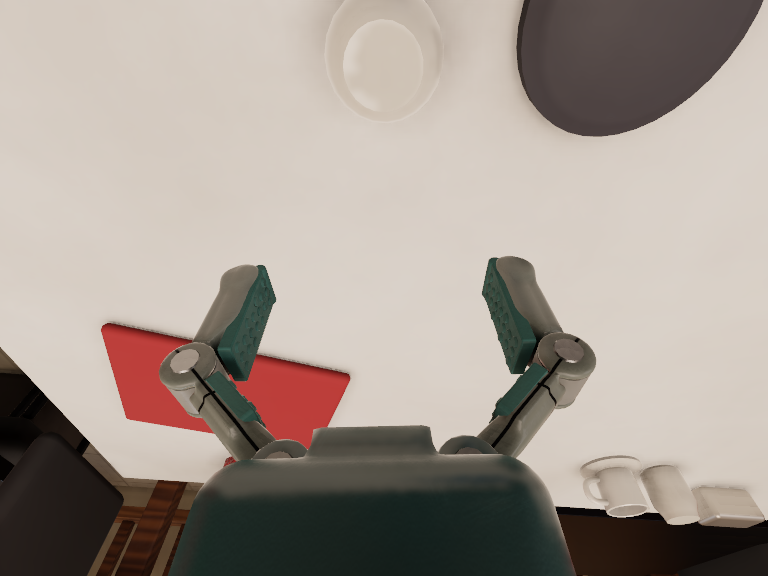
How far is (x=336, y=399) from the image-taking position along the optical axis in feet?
1.750

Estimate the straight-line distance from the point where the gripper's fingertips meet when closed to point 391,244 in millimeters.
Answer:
248

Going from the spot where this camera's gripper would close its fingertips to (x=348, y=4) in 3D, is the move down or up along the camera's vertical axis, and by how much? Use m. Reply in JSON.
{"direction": "up", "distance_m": 0.133}

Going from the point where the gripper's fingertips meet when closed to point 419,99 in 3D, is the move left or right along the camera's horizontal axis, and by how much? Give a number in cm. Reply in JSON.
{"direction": "right", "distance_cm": 2.1}

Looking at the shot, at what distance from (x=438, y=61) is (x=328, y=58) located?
0.057 metres

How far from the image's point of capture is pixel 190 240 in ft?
1.204

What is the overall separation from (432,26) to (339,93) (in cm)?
5.6

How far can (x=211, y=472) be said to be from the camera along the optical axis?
76.9 cm

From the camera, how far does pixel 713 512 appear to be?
2.369 feet

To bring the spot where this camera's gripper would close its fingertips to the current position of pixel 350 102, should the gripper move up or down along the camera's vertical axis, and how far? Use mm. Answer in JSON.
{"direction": "up", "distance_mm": 95}

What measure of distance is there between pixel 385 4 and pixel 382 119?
1.97 inches

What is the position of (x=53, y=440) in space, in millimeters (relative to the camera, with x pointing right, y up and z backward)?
(-721, -333, -788)

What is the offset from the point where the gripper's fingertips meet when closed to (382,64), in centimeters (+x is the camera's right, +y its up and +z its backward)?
(0.1, 10.6, -5.8)

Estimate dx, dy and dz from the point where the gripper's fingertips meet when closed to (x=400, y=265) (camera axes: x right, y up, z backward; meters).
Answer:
(0.020, 0.020, -0.263)

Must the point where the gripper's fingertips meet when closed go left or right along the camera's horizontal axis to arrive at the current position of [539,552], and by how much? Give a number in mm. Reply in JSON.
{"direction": "right", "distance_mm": 23}

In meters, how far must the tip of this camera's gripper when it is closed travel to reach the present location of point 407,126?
0.211

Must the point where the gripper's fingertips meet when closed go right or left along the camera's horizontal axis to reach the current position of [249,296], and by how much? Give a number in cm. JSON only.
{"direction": "left", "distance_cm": 3.7}

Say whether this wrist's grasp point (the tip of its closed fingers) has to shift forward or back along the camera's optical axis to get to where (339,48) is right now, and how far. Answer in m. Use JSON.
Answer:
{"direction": "forward", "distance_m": 0.056}

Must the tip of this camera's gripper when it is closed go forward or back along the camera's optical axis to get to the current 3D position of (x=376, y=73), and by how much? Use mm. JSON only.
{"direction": "forward", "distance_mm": 60}

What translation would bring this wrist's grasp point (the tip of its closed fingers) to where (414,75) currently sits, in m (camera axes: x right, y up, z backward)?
(0.017, 0.103, -0.061)
